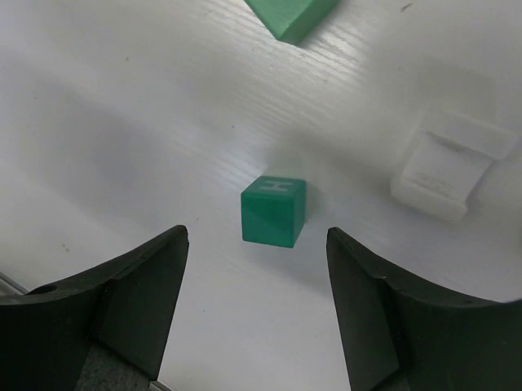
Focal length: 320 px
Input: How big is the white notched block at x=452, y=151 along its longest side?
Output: 4.6 cm
